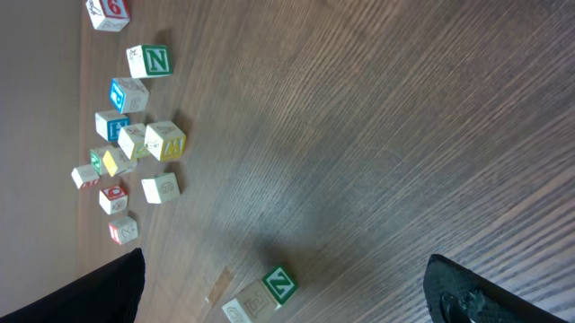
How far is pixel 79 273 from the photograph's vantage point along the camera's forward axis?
30.16 inches

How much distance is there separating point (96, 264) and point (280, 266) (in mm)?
580

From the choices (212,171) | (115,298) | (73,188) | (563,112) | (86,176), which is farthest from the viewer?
(73,188)

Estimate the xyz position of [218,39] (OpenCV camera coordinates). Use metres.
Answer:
(-0.059, -0.109, 0.260)

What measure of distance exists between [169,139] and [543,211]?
30.7 centimetres

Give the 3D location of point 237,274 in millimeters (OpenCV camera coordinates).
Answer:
(-54, 130, 335)

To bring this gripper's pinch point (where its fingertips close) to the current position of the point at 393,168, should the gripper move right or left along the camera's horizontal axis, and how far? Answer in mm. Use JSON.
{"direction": "right", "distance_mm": 73}

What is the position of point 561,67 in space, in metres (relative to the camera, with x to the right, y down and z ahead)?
(0.130, -0.044, 0.136)

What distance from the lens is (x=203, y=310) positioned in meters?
0.407

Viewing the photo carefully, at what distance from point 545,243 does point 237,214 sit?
0.244 metres

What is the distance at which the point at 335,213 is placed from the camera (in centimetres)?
23.3

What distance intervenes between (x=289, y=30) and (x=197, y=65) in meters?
0.113

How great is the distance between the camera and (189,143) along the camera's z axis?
32.5 centimetres

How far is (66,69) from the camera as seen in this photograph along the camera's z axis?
17.13 inches

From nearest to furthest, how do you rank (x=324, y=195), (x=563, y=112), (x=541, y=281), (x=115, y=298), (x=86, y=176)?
(x=115, y=298) → (x=563, y=112) → (x=541, y=281) → (x=324, y=195) → (x=86, y=176)

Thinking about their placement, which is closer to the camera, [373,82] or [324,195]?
[373,82]

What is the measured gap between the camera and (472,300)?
0.235 ft

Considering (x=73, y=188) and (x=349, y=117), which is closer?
(x=349, y=117)

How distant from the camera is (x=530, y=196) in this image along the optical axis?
0.155m

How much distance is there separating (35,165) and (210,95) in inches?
16.83

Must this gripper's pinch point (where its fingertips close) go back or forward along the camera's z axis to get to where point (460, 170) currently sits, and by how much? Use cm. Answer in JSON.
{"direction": "forward", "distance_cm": 7.8}

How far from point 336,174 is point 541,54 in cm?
13.4

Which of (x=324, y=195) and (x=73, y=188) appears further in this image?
(x=73, y=188)

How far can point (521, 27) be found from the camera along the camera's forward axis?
0.141 m

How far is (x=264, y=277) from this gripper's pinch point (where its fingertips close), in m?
0.190

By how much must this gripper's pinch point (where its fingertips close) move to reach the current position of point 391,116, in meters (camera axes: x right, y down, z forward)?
(0.069, -0.064, 0.093)

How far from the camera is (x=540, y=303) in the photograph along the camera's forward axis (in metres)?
0.166
